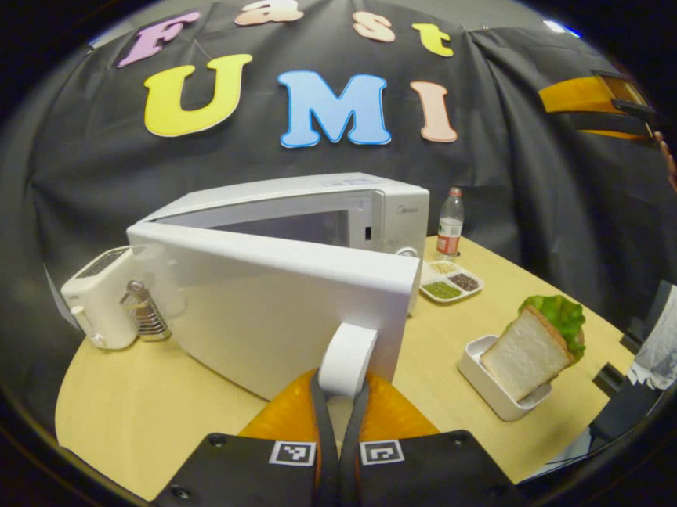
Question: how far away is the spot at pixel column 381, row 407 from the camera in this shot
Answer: 9cm

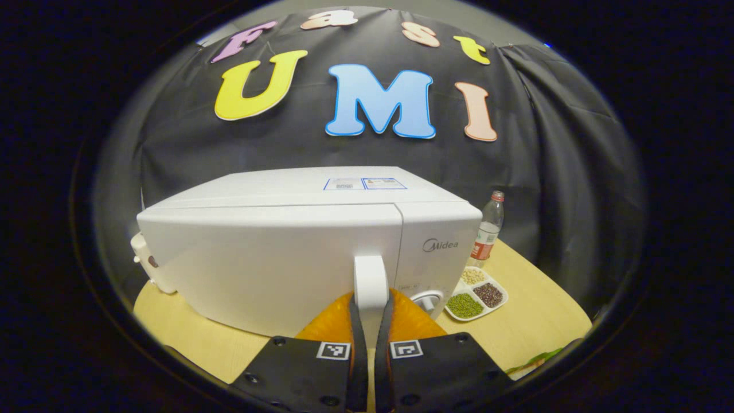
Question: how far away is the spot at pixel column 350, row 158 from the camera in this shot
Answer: 54cm

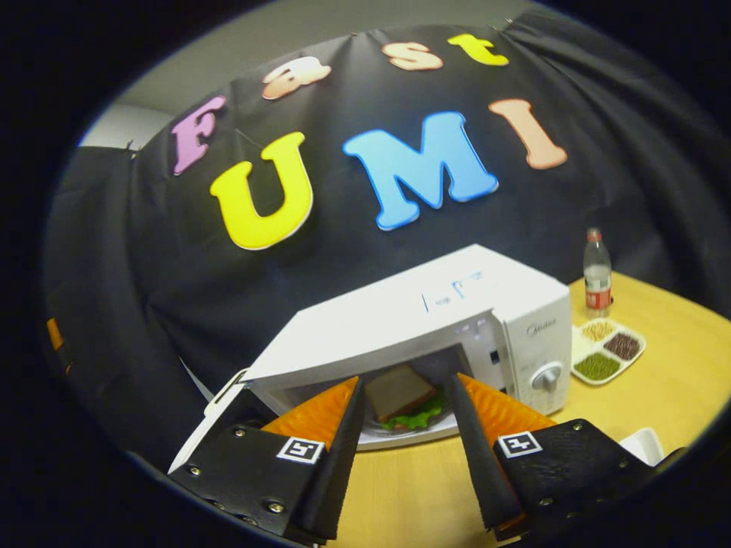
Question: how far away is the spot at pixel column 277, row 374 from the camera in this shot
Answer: 26cm

